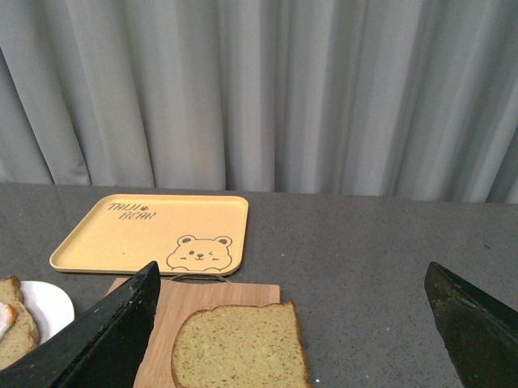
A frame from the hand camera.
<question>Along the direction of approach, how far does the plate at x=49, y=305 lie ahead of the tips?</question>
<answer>211 millimeters</answer>
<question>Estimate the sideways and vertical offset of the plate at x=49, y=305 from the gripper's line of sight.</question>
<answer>left by 279 millimeters, down by 257 millimeters</answer>
